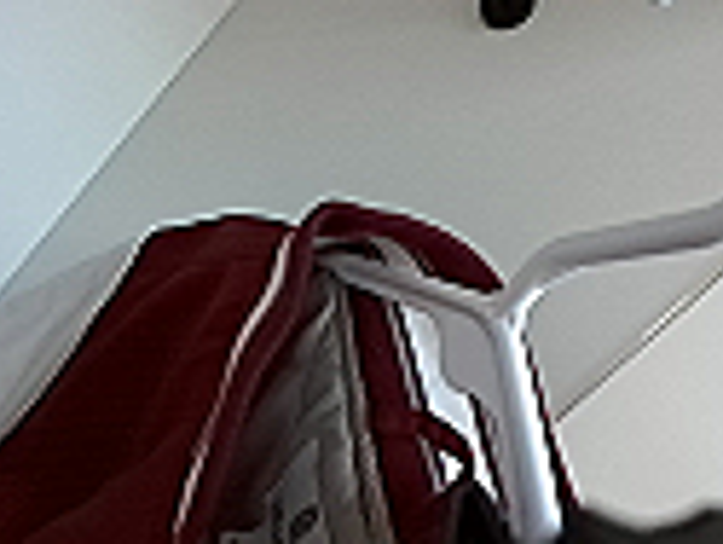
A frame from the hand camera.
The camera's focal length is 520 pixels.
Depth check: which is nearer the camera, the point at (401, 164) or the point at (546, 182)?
The point at (546, 182).
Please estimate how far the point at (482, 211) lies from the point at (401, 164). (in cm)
8.5 centimetres.
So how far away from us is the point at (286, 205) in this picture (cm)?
44.1 centimetres.
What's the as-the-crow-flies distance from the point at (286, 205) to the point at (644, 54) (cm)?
29.5 centimetres.
